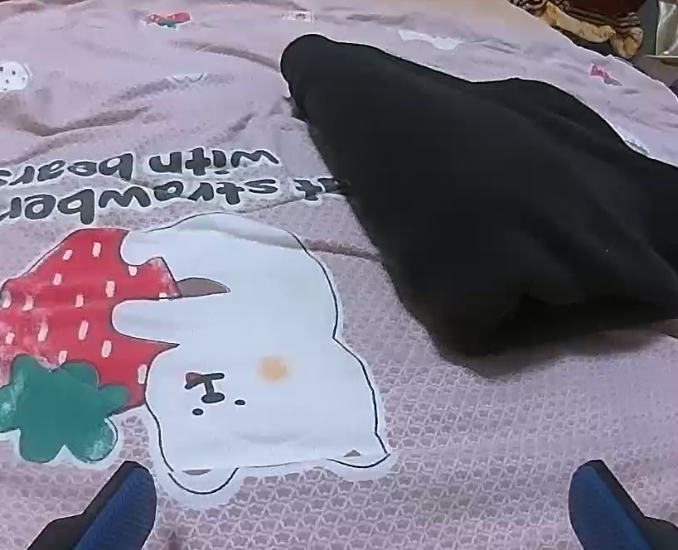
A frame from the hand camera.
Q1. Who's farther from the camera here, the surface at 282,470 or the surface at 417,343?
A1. The surface at 417,343 is further.

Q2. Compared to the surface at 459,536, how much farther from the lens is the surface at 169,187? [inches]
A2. Something like 4.5 inches.

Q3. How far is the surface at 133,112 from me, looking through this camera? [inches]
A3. 11.8 inches, roughly.

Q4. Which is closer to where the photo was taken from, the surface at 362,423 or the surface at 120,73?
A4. The nearer one is the surface at 362,423.

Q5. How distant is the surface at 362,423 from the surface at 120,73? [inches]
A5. Roughly 12.7 inches in a straight line.

